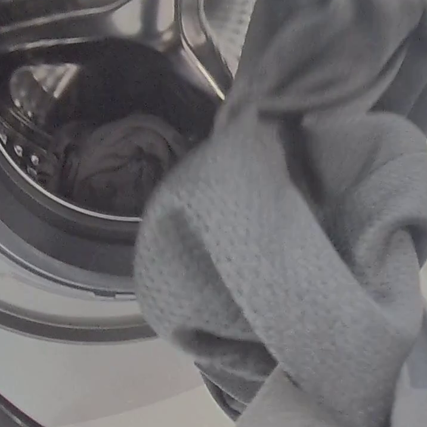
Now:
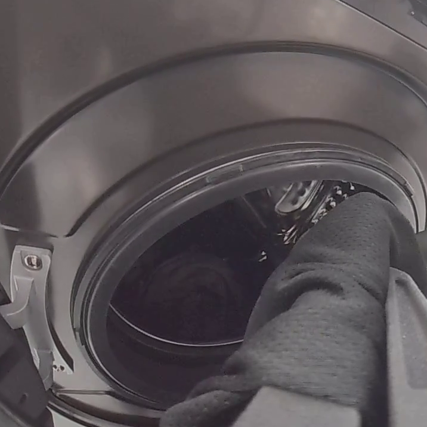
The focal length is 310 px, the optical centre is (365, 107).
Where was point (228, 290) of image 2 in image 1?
[172, 153]
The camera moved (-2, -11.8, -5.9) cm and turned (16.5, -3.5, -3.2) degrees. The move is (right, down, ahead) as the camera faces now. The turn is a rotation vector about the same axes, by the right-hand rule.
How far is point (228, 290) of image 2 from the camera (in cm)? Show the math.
Match in image 1: (172, 153)
Lens distortion: too large to triangulate
Depth ≈ 36.4 cm
